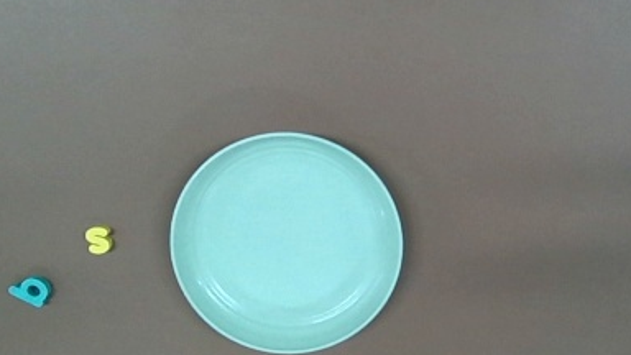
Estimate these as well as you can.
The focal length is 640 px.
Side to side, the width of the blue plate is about 19.6 cm.
